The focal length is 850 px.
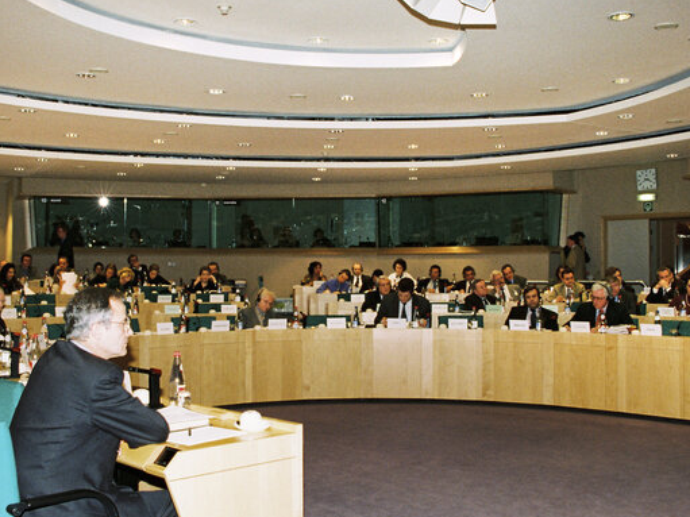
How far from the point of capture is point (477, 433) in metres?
8.20

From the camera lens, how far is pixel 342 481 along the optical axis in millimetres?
6430

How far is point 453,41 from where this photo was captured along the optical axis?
29.4ft

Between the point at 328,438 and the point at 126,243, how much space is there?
13.3 meters

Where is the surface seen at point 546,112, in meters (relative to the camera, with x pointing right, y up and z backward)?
(2.96, 2.16, -12.75)

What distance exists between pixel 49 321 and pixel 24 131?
451cm

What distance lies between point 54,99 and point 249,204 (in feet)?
32.9

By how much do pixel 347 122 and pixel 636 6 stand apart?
19.6 ft

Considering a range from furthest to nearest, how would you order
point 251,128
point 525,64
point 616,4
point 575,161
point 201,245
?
point 201,245, point 575,161, point 251,128, point 525,64, point 616,4

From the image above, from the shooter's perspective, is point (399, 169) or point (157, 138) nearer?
point (157, 138)

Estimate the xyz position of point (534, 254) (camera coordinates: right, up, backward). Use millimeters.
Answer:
(4128, 93, -18960)

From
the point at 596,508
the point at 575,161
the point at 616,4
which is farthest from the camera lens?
the point at 575,161

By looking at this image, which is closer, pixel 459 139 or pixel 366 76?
pixel 366 76

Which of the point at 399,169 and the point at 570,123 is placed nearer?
the point at 570,123

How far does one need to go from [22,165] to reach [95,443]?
14.0m

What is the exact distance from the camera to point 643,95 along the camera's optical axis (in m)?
11.2

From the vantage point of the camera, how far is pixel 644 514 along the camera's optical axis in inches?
225

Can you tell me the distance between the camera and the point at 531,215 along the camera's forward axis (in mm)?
18959

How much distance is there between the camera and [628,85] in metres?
10.9

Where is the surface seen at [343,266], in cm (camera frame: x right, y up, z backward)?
(-4, -20, -2085)

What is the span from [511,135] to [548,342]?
537 centimetres

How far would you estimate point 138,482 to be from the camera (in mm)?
4958

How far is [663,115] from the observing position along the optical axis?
479 inches
